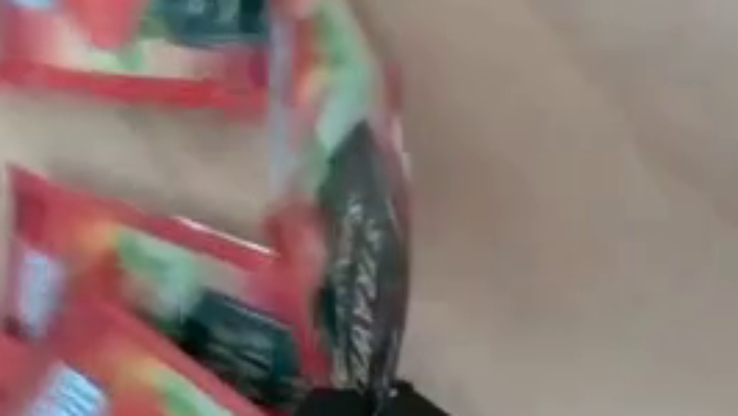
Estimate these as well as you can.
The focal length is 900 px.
The surface at (719, 189) is how far from the camera?
(A) 22 cm
(B) 35 cm
(C) 14 cm
Answer:
(C) 14 cm
The surface at (439, 206) is how far from the camera?
(A) 10 cm
(B) 15 cm
Answer:
(B) 15 cm
The surface at (647, 18) is how far from the camera?
(A) 3 cm
(B) 1 cm
(C) 6 cm
(D) 14 cm
Answer:
(D) 14 cm
The surface at (459, 15) is how far from the camera?
(A) 15 cm
(B) 26 cm
Answer:
(A) 15 cm
The surface at (525, 189) is how far from the camera?
(A) 40 cm
(B) 24 cm
(C) 15 cm
Answer:
(C) 15 cm
